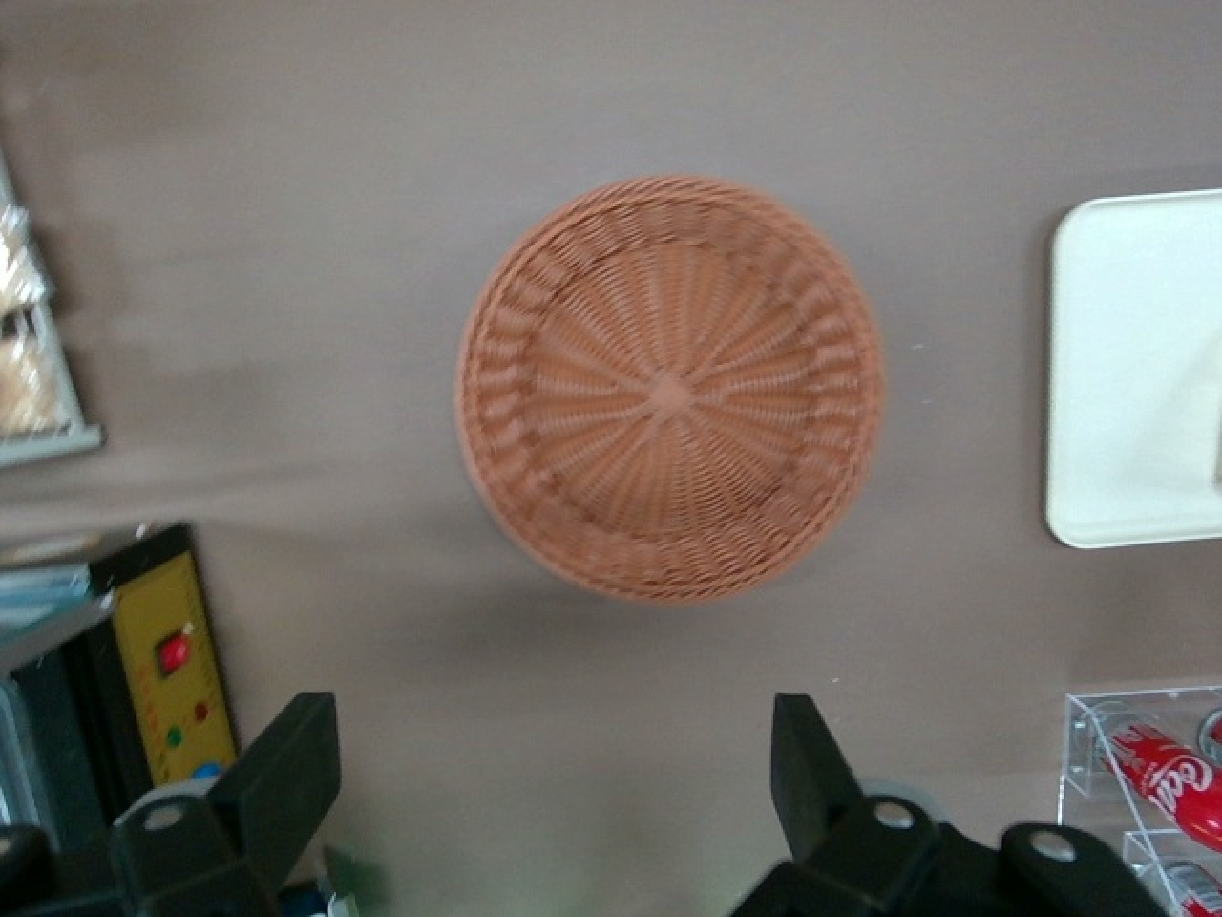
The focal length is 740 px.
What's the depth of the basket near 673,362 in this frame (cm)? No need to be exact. 55 cm
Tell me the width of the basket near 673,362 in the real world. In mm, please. 291 mm
